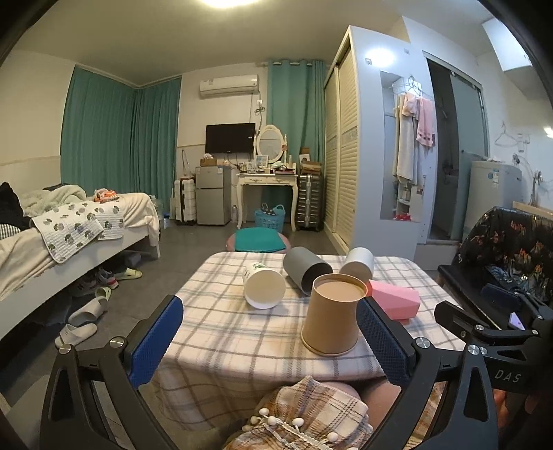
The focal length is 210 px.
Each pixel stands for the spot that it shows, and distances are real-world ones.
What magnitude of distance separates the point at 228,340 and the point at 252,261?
0.937 ft

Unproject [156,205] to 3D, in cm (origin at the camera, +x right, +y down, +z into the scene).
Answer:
(-158.2, -44.7, 266.1)

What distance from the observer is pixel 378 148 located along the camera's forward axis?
128.5 centimetres

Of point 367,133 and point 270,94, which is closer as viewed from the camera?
point 367,133

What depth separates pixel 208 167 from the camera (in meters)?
2.628

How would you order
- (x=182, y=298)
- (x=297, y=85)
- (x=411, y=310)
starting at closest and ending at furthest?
(x=411, y=310) → (x=182, y=298) → (x=297, y=85)

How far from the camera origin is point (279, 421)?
149 millimetres

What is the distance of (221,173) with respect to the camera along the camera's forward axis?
8.680 feet

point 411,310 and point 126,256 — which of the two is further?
point 126,256

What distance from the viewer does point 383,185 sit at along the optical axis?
4.550 feet

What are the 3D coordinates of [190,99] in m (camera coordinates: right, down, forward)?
(-1.246, -2.186, 2.697)

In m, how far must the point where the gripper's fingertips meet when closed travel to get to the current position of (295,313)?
0.235

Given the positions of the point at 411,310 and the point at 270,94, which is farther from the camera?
the point at 270,94

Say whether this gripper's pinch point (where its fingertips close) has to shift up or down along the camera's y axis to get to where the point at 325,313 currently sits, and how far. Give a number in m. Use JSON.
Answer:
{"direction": "down", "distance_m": 0.056}

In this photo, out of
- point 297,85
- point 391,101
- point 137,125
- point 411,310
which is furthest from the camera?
point 137,125

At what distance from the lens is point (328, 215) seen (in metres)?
2.519

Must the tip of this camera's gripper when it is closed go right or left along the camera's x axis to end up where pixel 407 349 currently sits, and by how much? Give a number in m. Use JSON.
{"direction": "right", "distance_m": 0.054}

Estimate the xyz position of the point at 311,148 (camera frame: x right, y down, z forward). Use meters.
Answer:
(0.591, -1.236, 2.751)

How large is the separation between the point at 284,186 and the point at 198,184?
45.80 inches

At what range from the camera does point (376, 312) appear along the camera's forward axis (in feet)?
0.291

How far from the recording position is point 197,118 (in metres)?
2.783

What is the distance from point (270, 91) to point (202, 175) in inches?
61.79

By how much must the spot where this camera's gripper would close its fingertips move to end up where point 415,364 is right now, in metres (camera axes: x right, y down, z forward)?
(0.055, 0.013, -0.076)

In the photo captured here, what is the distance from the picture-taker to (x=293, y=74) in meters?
2.422

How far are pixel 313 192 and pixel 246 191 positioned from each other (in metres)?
0.909

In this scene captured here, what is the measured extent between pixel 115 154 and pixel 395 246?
3.927 m

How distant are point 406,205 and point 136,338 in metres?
1.786
